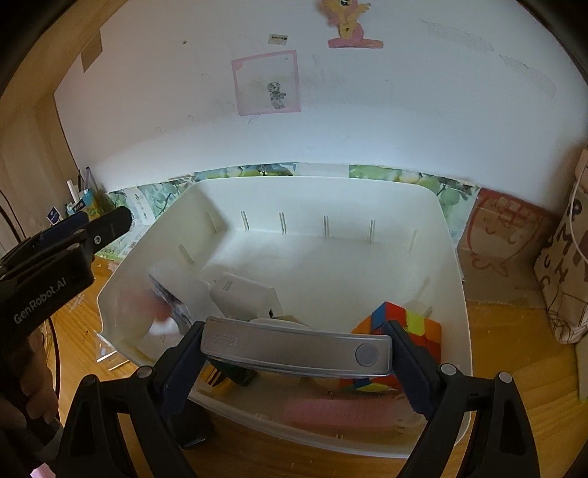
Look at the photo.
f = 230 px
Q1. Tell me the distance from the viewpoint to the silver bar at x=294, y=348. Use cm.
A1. Around 9.1 cm.

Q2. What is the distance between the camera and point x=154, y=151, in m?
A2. Around 0.272 m.

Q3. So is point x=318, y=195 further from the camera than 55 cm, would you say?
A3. No.

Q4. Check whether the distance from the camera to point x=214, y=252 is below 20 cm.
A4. No.

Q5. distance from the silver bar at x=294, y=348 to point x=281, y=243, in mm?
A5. Around 226 mm.

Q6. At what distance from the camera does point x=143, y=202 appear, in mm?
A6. Around 363 mm.

